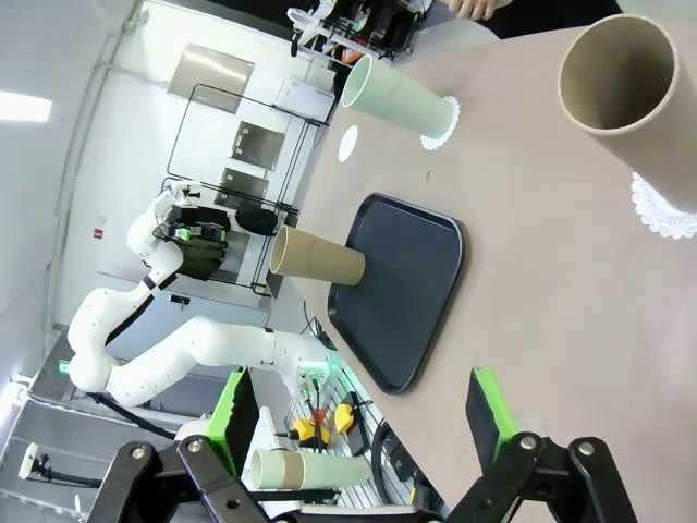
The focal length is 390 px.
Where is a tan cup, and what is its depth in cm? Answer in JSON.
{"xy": [301, 255], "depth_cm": 64.8}
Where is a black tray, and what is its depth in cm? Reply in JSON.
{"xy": [388, 316], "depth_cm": 61.6}
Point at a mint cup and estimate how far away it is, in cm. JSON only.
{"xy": [378, 92], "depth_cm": 50.9}
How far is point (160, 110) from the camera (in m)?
3.61
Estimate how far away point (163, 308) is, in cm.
393.8
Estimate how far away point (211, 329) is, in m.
0.91
